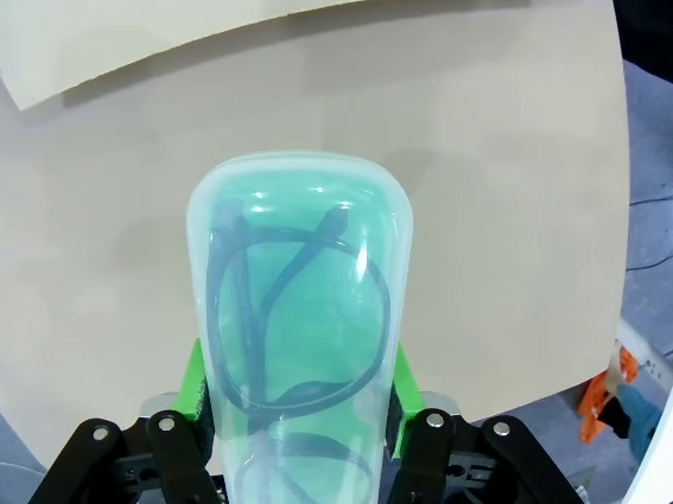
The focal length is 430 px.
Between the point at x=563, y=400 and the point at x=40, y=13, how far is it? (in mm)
2054 mm
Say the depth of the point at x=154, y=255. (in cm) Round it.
27 cm
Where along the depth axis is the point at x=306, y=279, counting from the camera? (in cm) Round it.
11 cm
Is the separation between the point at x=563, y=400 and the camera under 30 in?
no
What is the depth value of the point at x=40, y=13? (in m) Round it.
0.15 m
